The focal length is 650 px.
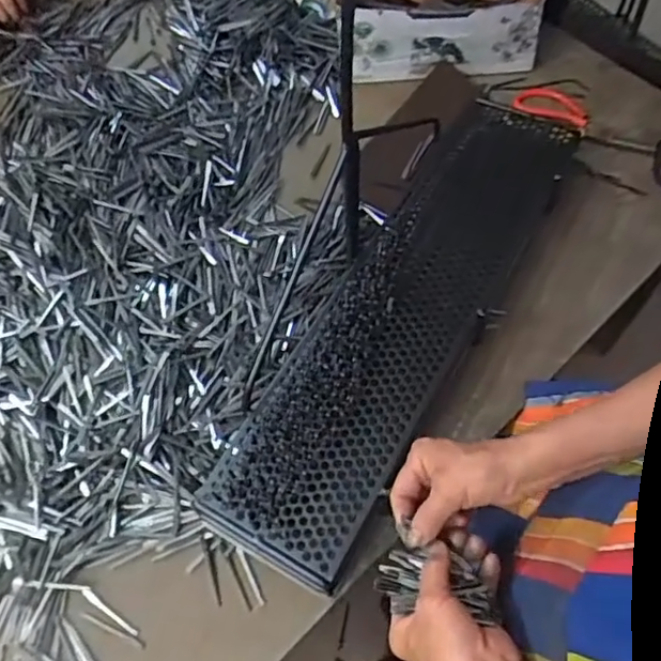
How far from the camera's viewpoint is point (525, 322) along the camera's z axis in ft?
2.377

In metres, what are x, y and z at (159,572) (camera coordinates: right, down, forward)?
(-0.162, 0.230, 0.620)

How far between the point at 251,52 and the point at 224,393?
22.32 inches

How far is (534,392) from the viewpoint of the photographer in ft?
2.126

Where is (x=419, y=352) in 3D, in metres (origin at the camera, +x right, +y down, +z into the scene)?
(0.088, 0.022, 0.645)

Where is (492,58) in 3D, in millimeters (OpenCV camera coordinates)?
(215, -361, 865)

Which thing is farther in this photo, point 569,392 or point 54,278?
point 54,278

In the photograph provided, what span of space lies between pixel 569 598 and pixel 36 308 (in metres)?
0.641

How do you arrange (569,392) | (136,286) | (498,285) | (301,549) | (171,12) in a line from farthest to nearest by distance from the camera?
(171,12) > (136,286) > (498,285) > (569,392) > (301,549)

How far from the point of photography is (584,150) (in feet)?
2.672

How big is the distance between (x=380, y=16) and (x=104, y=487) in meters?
0.655

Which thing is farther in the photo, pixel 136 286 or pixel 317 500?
pixel 136 286

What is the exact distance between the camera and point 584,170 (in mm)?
799

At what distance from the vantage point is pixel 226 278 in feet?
2.555

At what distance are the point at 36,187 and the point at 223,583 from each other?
542 mm

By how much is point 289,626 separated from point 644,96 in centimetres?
78.1

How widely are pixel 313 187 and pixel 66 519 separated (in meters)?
0.490

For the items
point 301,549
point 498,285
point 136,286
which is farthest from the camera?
point 136,286

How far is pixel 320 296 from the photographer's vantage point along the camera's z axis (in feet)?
2.481

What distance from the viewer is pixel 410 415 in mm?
610

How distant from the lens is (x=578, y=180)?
31.10 inches

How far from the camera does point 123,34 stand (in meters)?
1.052

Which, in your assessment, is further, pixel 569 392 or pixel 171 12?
pixel 171 12
